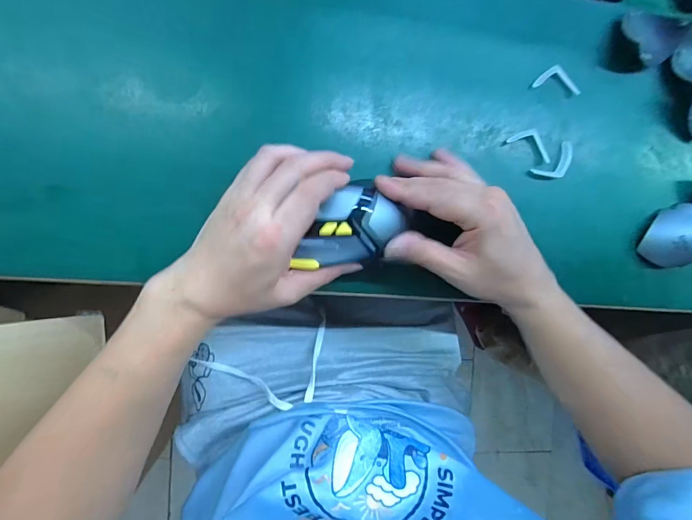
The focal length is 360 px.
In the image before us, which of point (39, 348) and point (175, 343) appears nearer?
point (175, 343)

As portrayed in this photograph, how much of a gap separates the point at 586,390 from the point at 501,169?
209 millimetres

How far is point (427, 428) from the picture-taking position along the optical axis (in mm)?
405

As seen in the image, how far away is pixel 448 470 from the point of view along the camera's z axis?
1.054 feet

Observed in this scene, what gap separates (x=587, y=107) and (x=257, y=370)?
1.520 ft

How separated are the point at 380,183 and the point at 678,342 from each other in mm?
469

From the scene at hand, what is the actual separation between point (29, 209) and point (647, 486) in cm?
53.4

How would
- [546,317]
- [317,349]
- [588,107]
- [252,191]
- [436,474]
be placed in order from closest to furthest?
[252,191] < [546,317] < [436,474] < [588,107] < [317,349]

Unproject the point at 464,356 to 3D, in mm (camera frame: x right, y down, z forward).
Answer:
(360, 293, 1084)

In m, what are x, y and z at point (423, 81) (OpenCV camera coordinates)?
(0.073, -0.167, 0.335)

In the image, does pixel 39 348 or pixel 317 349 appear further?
pixel 317 349

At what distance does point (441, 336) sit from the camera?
50.1 cm

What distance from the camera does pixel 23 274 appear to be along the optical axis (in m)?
0.298

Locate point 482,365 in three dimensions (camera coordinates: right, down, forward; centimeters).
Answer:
(41.6, 32.2, 109.0)

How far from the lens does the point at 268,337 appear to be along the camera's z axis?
46.8cm

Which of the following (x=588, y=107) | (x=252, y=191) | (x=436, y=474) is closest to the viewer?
(x=252, y=191)

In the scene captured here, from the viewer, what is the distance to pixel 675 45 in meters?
0.356

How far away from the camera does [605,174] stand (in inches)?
14.40

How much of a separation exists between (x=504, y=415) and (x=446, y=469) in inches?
37.20

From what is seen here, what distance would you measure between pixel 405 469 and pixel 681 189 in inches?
15.89

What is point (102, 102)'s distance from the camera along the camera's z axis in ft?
1.014

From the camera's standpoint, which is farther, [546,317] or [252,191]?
[546,317]

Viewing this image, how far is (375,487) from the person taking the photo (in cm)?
31.0
